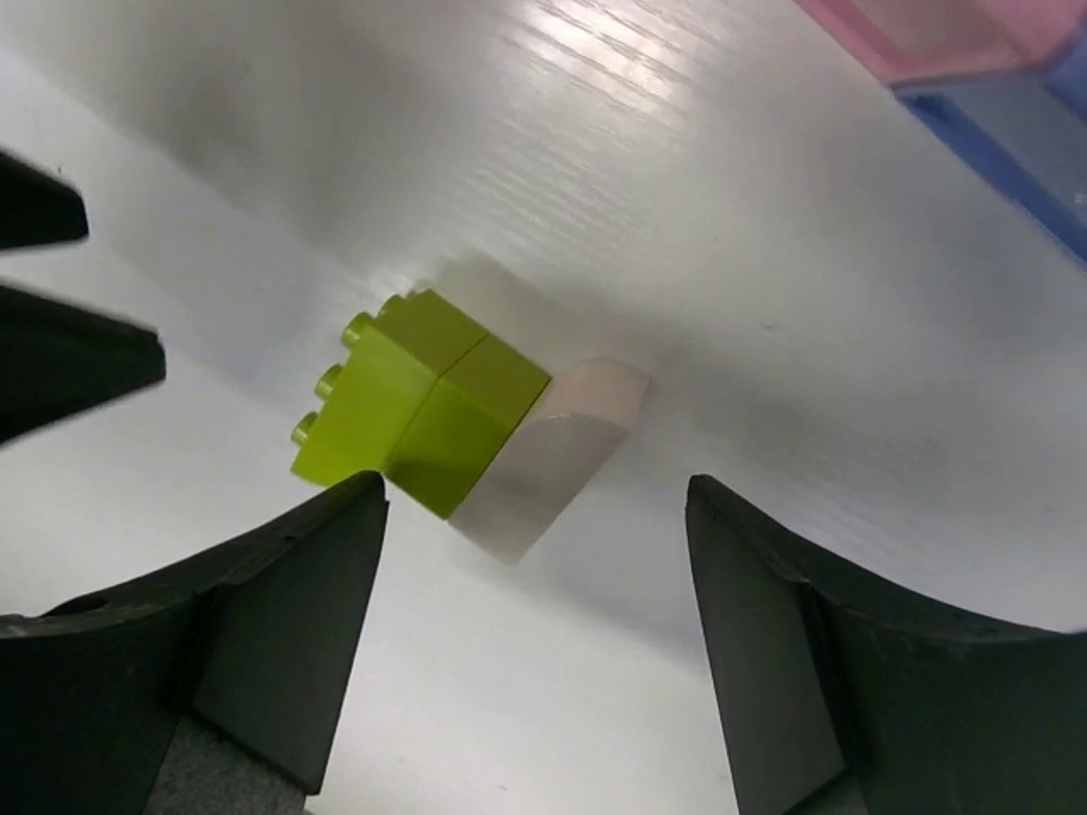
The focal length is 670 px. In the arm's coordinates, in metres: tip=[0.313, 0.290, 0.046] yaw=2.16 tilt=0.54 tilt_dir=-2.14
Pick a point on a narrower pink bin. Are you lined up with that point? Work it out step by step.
Narrower pink bin: pixel (907, 41)
Spot straight below the gripper: (532, 488)
Offset right in the image ~ 0.066 m
Offset up in the image ~ 0.090 m
Image right, in the arm's axes = (cos(yaw), sin(yaw)) = (cos(2.16), sin(2.16)) = (-0.556, 0.831)
Image up, in the arm's axes = (-sin(yaw), cos(yaw)) = (-0.831, -0.556)
Move = offset right * image right + offset up * image up = 0.066 * (-0.556, 0.831) + 0.090 * (-0.831, -0.556) = (-0.111, 0.005) m
Target = tip + move = (0.313, 0.290) + (-0.111, 0.005) = (0.202, 0.295) m
Distance to move = sqrt((-0.111)**2 + 0.005**2) = 0.111 m
Lined up (within 0.02 m)? 0.111 >= 0.02, so no
